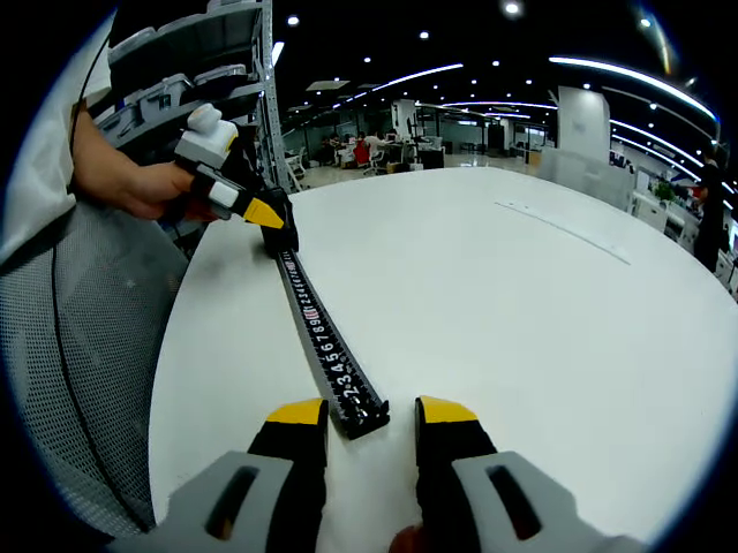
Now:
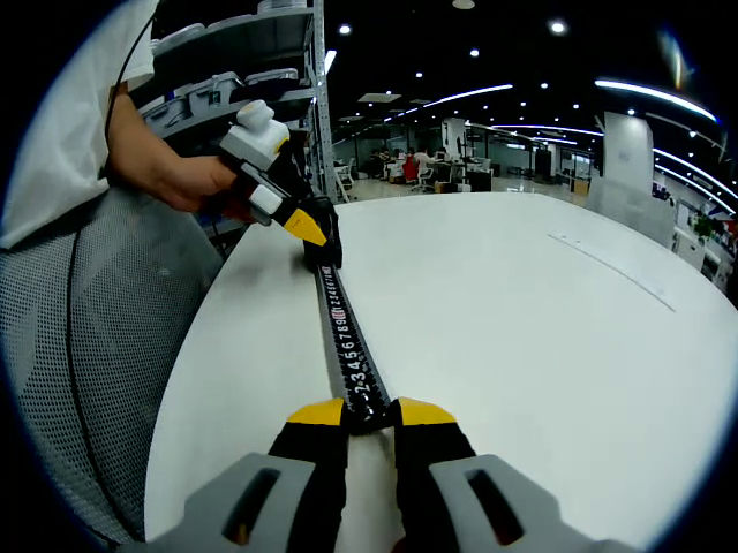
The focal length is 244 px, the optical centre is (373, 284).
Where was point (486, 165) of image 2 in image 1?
[437, 143]
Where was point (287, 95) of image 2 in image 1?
[236, 91]
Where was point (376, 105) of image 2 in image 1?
[324, 93]
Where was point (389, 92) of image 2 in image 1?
[337, 79]
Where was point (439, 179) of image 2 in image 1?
[391, 160]
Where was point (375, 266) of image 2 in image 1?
[333, 248]
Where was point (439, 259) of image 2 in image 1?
[394, 235]
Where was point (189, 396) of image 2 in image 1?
[176, 395]
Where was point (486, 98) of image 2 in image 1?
[435, 78]
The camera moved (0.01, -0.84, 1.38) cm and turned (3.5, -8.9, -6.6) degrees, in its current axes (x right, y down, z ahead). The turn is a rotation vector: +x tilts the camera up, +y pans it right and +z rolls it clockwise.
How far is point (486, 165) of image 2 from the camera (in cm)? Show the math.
Same point in image 1: (437, 143)
Lens distortion: too large to triangulate
Estimated depth: about 454.5 cm
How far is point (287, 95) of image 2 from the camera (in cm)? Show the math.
Same point in image 1: (236, 91)
Lens distortion: too large to triangulate
Estimated depth: about 78.2 cm
